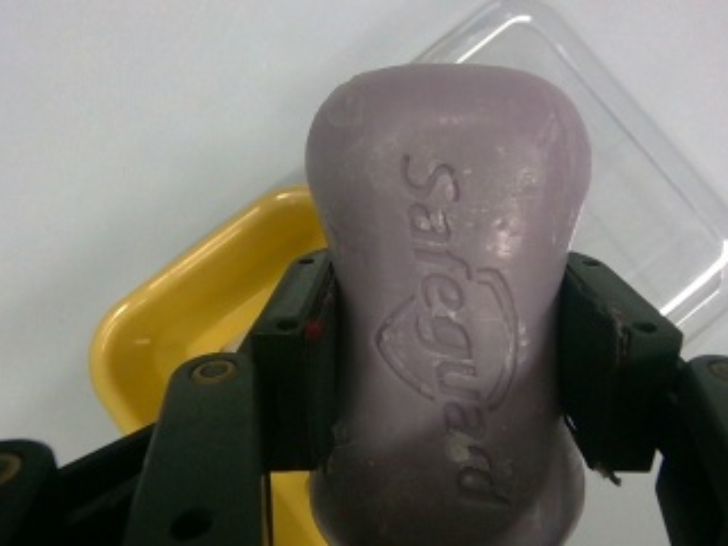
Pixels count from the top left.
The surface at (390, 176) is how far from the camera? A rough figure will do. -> Depth: 3 in.
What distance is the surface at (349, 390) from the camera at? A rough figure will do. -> Somewhere near 3 in.
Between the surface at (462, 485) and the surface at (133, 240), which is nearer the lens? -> It's the surface at (462, 485).
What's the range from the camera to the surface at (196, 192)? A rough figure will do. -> 7 in or so.
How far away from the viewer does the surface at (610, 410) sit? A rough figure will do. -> It's 3 in away.
